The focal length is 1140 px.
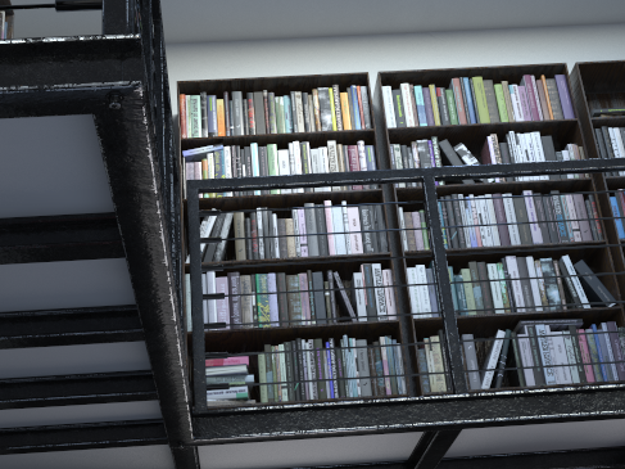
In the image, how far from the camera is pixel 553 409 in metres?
3.84

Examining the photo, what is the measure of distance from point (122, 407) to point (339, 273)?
1511 millimetres

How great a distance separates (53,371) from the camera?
318 centimetres

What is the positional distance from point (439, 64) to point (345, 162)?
0.86 meters

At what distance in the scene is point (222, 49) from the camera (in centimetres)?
538

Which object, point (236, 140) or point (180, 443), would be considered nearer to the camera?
point (180, 443)

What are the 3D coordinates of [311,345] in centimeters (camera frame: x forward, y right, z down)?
(457, -1, 43)

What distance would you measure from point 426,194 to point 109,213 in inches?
80.1

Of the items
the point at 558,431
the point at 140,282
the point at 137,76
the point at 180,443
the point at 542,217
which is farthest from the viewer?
the point at 542,217

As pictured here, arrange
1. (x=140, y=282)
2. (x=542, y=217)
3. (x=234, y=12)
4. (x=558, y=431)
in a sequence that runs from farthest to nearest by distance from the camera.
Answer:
(x=234, y=12)
(x=542, y=217)
(x=558, y=431)
(x=140, y=282)

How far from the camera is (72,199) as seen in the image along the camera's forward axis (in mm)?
2176

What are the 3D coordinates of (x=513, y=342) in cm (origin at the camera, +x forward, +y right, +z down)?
(463, 80, 42)

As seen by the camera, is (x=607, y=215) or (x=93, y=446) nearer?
(x=93, y=446)

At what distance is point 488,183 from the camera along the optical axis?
486 centimetres

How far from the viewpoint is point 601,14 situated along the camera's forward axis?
5.48 m

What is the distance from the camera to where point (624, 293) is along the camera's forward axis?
4.78 m

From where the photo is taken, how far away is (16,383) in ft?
10.5

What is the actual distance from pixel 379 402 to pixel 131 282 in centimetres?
158

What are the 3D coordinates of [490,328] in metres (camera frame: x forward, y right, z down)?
(4.78, 0.73, 0.38)

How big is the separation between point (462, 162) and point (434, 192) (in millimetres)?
886

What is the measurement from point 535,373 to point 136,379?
1912mm

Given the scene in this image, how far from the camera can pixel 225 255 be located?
482cm

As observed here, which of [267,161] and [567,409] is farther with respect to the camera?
[267,161]
